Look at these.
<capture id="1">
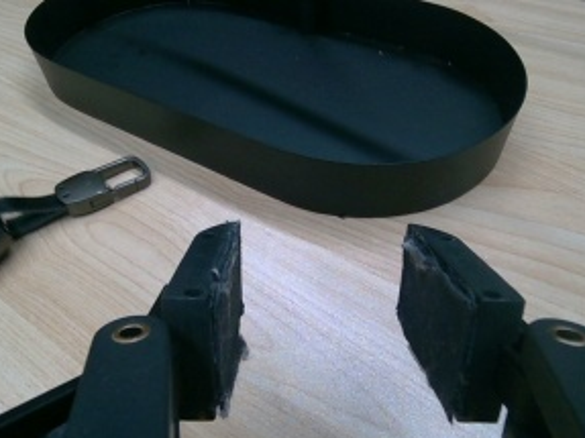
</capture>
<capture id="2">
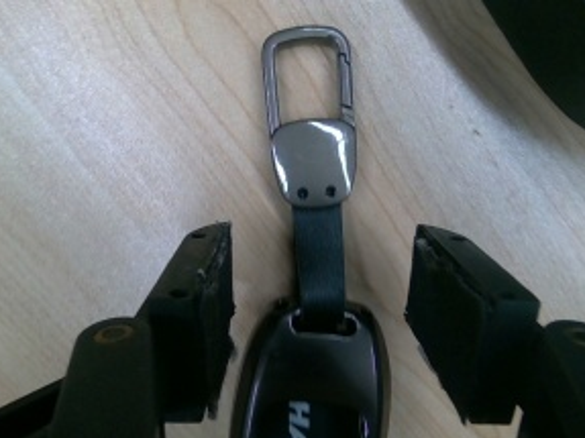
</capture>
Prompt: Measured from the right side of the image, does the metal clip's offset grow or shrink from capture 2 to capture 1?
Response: grow

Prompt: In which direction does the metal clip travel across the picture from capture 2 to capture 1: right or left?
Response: left

